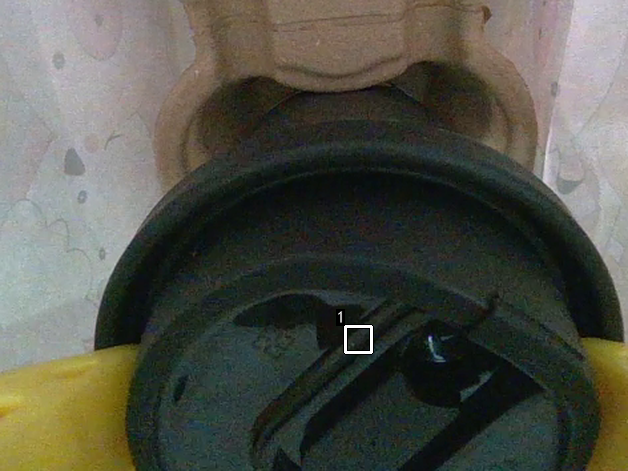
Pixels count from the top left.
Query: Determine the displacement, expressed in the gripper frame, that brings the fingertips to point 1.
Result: It needs 0.1 centimetres to the right, 1.8 centimetres up and 1.3 centimetres back.
